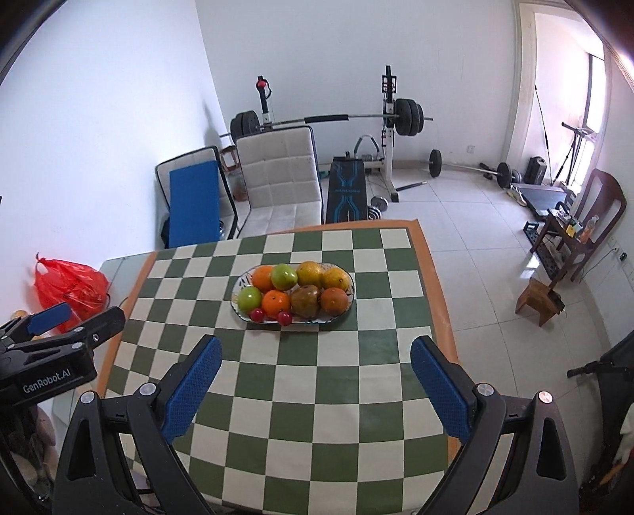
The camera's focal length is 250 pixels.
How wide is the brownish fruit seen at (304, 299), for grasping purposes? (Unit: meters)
Approx. 0.056m.
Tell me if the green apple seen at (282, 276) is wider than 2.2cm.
Yep.
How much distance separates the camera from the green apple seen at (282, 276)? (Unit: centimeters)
Approx. 48.8cm.
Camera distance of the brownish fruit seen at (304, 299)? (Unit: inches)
Approx. 18.3in.
